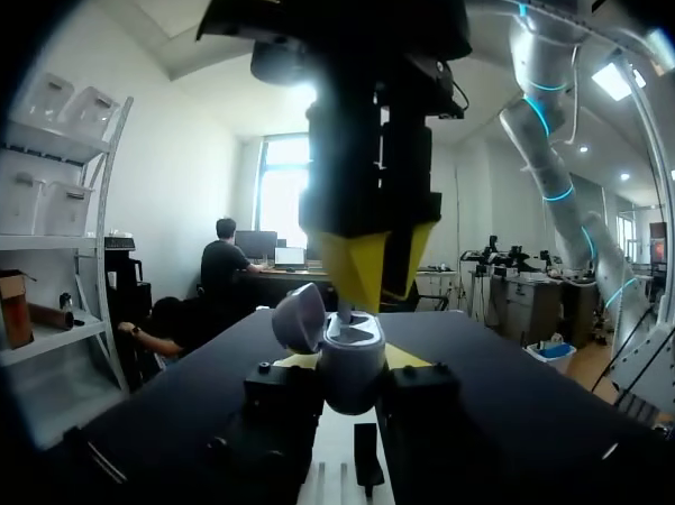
Say the depth of the small pale earbud @ (345,311). I need it in cm. Just the number.

10

Estimate how far the small pale earbud @ (345,311) lies from the grey earbud case @ (349,375) in the physical scene. I need it in cm. Just the number.

3

Who is nearer to the camera, the surface at (522,326) or the grey earbud case @ (349,375)?

grey earbud case @ (349,375)

Please tell me the depth of the surface at (274,155) as seen from the camera. I need it in cm. Just the number.

313

is the surface at (447,131) nearer to camera compared to the surface at (218,89)
Write 1 for yes and 0 for no.

0

Identify the one closer to the camera: the surface at (491,226) or the surface at (527,303).

surface at (527,303)

what's the real distance the surface at (527,303) to the surface at (447,131)
I need it in cm. Just the number.

240

What distance separates the surface at (290,101) from the camera? I need it in cm. Just the number.

226

